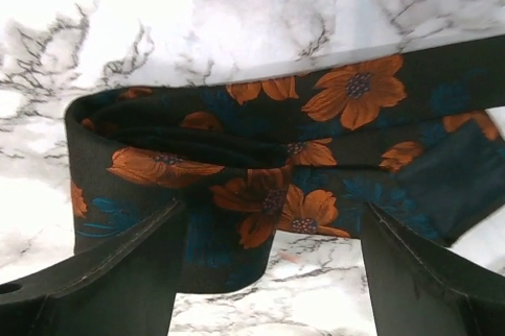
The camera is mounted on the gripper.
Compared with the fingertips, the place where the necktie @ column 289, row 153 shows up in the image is higher.
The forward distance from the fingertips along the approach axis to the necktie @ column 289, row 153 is 44 mm.
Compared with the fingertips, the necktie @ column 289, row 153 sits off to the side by 7 mm right.
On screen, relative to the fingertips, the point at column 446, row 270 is lower.
